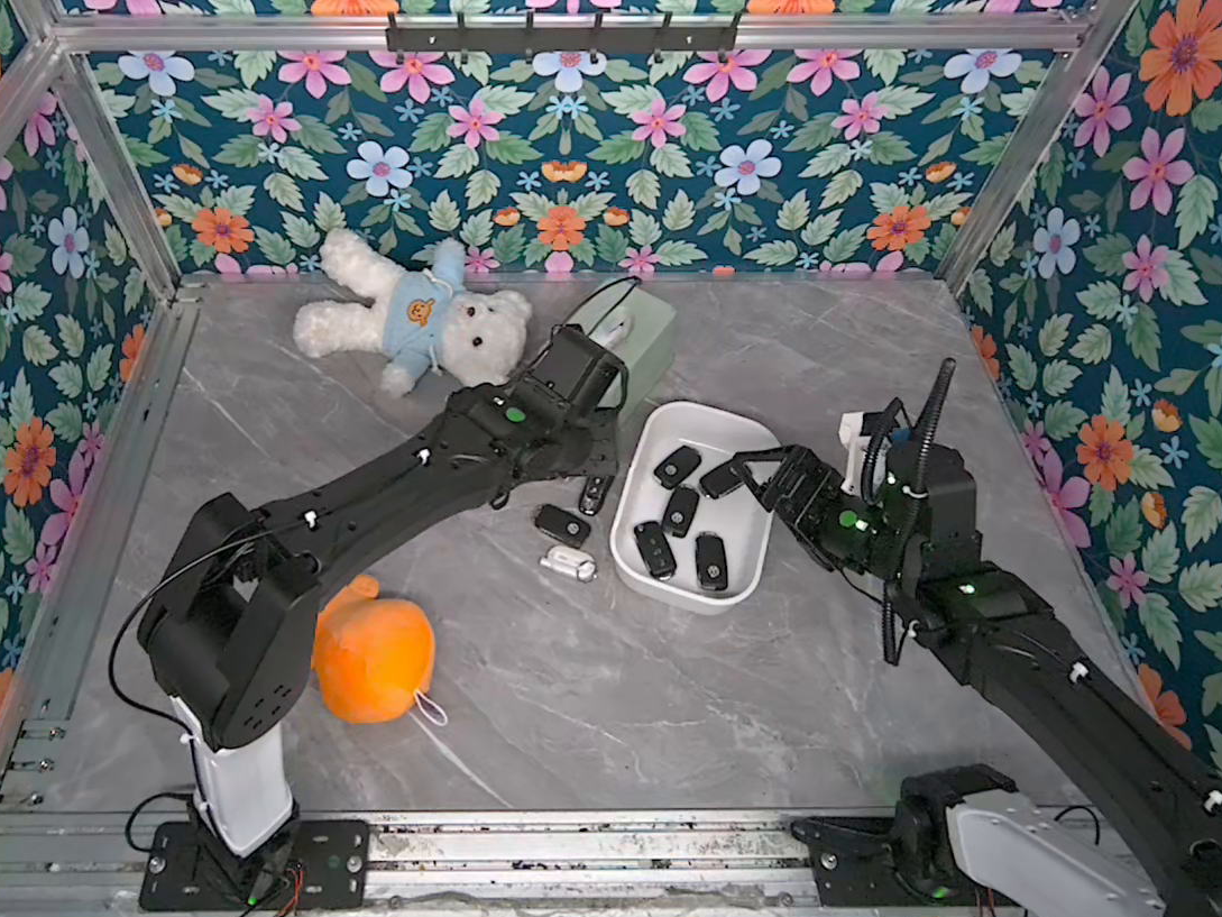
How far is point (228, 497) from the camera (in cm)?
49.9
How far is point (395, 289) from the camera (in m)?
1.095
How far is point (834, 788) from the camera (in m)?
0.803
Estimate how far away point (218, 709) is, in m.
0.469
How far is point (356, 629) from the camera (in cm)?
80.4
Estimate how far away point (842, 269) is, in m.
1.264
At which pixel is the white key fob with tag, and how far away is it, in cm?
(562, 559), 93.7 cm
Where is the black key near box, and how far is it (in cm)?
(657, 543), 94.1 cm
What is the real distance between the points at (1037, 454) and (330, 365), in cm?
94.6
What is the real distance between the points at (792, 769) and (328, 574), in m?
0.574
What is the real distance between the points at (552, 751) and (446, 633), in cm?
16.4
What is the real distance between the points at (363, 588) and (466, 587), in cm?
11.9
